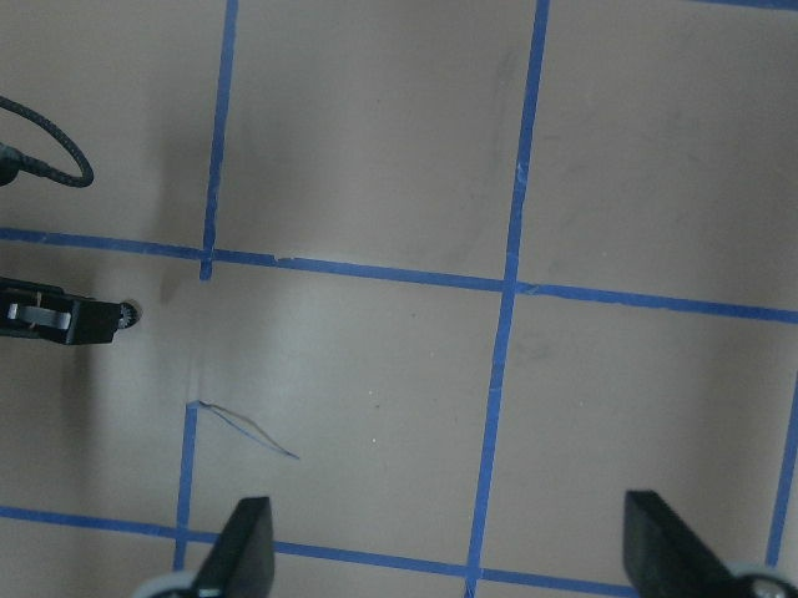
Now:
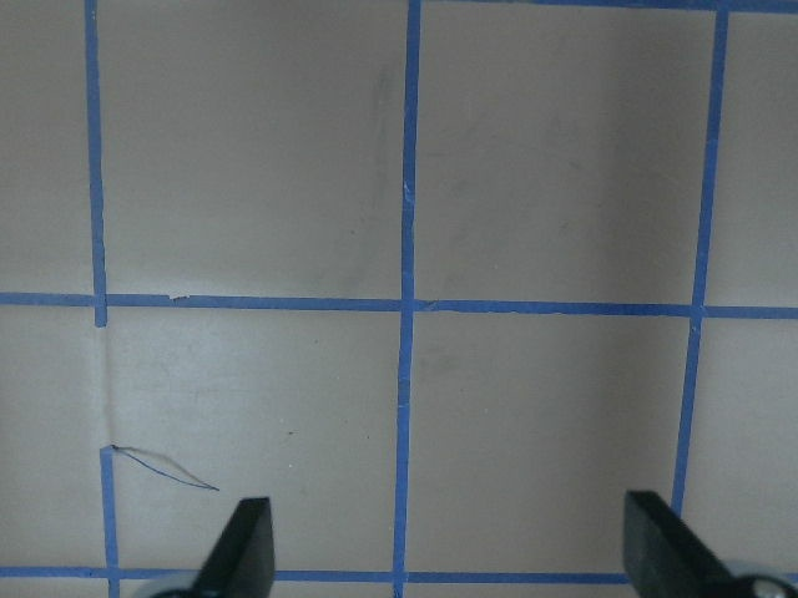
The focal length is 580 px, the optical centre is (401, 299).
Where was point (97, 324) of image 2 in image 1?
[201, 278]
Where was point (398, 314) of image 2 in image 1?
[499, 295]
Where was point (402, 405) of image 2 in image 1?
[493, 389]
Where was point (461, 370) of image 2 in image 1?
[559, 359]
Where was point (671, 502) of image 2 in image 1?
[770, 524]
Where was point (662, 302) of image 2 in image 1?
[775, 307]
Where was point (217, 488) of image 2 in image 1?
[297, 457]
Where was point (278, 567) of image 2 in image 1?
[349, 547]
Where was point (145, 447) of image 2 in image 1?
[231, 407]
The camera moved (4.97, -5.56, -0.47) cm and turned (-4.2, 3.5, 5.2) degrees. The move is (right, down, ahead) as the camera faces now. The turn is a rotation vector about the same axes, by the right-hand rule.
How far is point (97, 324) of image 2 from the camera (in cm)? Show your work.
Same point in image 1: (201, 278)
Lens distortion: small
Corrected for the turn = (201, 278) rotated by (4.2, -3.5, -5.2) degrees = (156, 255)
Shift in y = 255 - 324 = -69 px
Pixels from centre = 255 - 299 = -44 px
Depth = (focal length * move down - pixels from centre * move ahead) / shift = (580 * (-5.56) - (-44) * (-0.47)) / (-69) = (-3224.8 - 20.68) / (-69) = -3245.48 / (-69) = 47.0 cm
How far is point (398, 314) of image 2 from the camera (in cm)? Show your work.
Same point in image 1: (499, 295)
Lens distortion: small
Corrected for the turn = (499, 295) rotated by (4.2, -3.5, -5.2) degrees = (461, 245)
Shift in y = 245 - 314 = -69 px
Pixels from centre = 245 - 299 = -54 px
Depth = (focal length * move down - pixels from centre * move ahead) / shift = (580 * (-5.56) - (-54) * (-0.47)) / (-69) = (-3224.8 - 25.38) / (-69) = -3250.18 / (-69) = 47.1 cm
